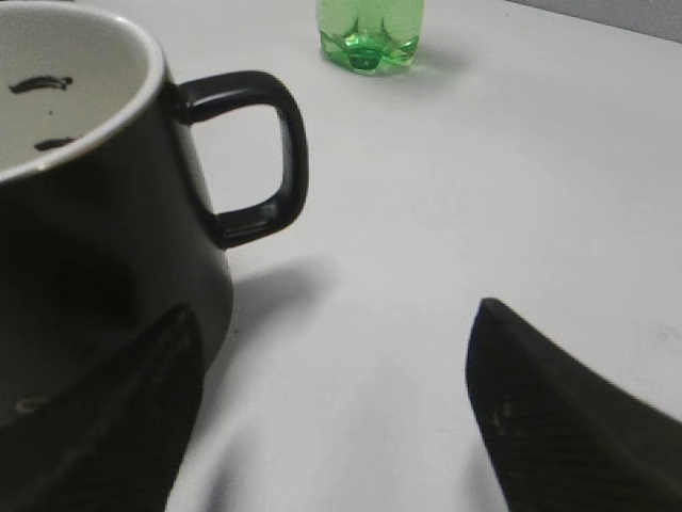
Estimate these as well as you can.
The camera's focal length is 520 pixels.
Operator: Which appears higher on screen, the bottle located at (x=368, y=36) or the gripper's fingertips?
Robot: the bottle located at (x=368, y=36)
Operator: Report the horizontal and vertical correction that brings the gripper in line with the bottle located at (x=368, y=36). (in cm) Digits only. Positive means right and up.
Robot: [+2.1, +5.3]
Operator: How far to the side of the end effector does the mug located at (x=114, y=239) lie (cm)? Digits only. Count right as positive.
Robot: -4.4
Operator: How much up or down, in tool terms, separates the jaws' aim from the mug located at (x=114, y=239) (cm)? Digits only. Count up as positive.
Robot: +3.0
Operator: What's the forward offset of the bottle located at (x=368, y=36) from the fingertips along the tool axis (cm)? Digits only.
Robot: 21.9
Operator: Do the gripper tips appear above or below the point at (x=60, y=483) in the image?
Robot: above
